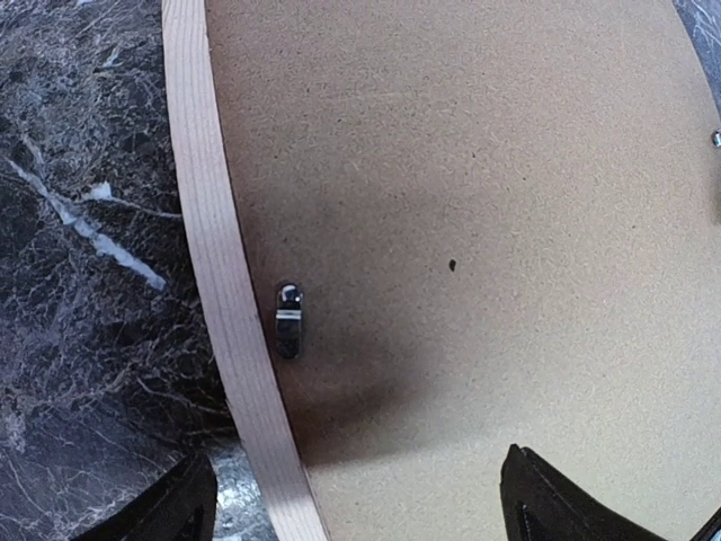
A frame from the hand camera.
The horizontal offset in the image from the tool tip to the small metal clip seen at <288, 301> is 2 centimeters to the left.
The approach-axis offset between the TCP and the small metal clip seen at <288, 301> is 4 centimeters.
According to the wrist camera, the small metal clip seen at <288, 301> sits relative to the claw's center line at 3 centimeters up.
